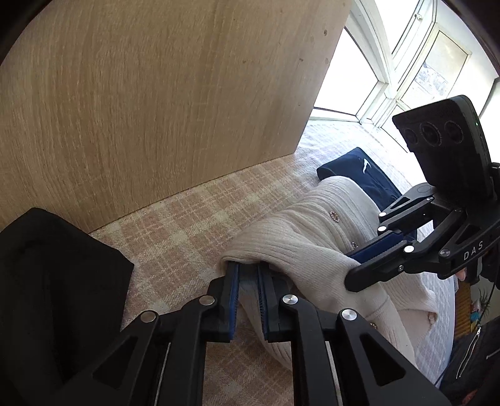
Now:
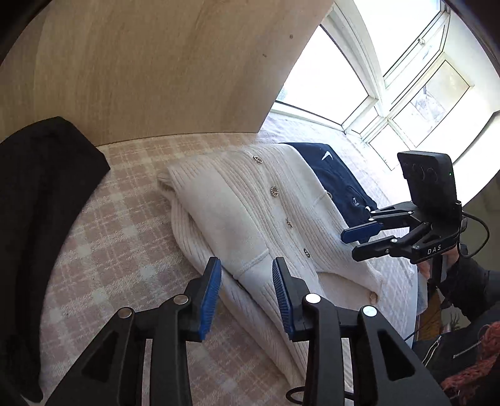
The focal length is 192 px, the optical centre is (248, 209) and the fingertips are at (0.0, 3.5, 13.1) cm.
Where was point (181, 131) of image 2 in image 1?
[211, 177]
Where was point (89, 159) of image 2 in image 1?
[101, 262]
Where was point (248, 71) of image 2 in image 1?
[285, 82]
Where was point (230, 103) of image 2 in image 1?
[267, 128]
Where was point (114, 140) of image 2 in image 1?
[124, 213]
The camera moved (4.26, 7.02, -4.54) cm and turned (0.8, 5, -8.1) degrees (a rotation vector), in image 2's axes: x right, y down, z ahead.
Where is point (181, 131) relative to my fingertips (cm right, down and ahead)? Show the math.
Match in image 1: (211, 177)
Lens distortion: too large to triangulate
Estimated depth ≈ 24.0 cm
Right of the camera ≈ -9.3 cm
Down from the camera ≈ -11.0 cm
From the fingertips = (right, down, depth) - fingertips = (-9.3, -11.0, 24.0) - (0.0, 3.5, 13.1) = (-9.3, -14.5, 10.9) cm
Between the fingers? no
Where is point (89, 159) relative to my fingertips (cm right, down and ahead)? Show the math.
Match in image 1: (101, 262)
Lens distortion: too large to triangulate
Estimated depth ≈ 12.8 cm
Right of the camera ≈ -14.8 cm
Down from the camera ≈ -4.7 cm
From the fingertips = (right, down, depth) - fingertips = (-14.8, -4.7, 12.8) - (0.0, 3.5, 13.1) = (-14.8, -8.2, -0.3) cm
Between the fingers? no
